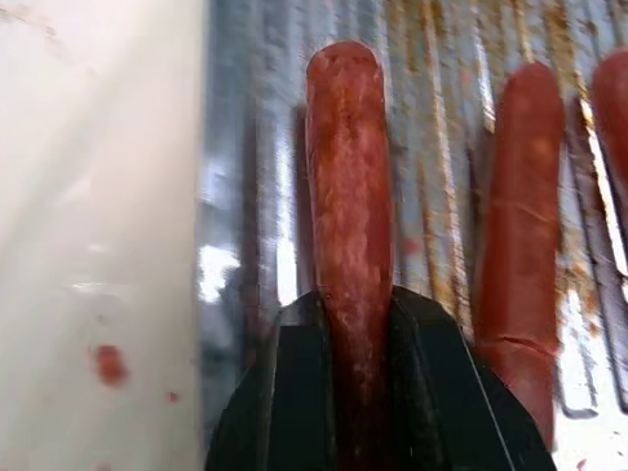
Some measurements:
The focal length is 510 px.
The spot at x=203, y=146: more than 160 mm from the lens or not? Yes or no?
No
Work out how far the spot at x=195, y=268 is from the camera's viewpoint. Reply in plain English.
Maybe 117 mm.
distance camera the spot at x=539, y=53
Reply in plain English.
Maybe 133 mm.
In terms of distance to the camera, which is greater: the spot at x=65, y=0 or the spot at x=29, y=439? Reply in plain English.
The spot at x=65, y=0 is farther.
What's the depth to the spot at x=173, y=366? Reply in plain English.
Its depth is about 111 mm.
Estimate how far from the lens the spot at x=308, y=122 is. Reply in plain English.
Its depth is about 104 mm.
what's the real distance the spot at x=203, y=146 to the spot at x=308, y=122
Reply in plain English.
Around 33 mm, point to point.
